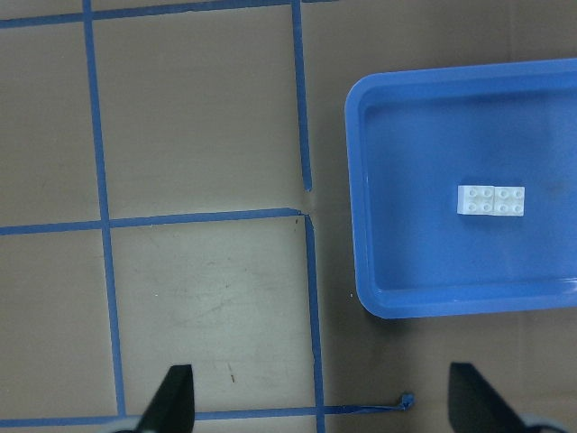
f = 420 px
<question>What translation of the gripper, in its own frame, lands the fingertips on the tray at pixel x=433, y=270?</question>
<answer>Right by 15.1 cm, down by 4.0 cm, forward by 32.7 cm.</answer>
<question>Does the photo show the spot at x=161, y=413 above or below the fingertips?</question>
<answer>Below.</answer>
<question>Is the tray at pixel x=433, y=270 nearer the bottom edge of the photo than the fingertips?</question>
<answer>No.</answer>
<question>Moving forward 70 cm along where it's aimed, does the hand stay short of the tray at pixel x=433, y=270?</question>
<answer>No.</answer>
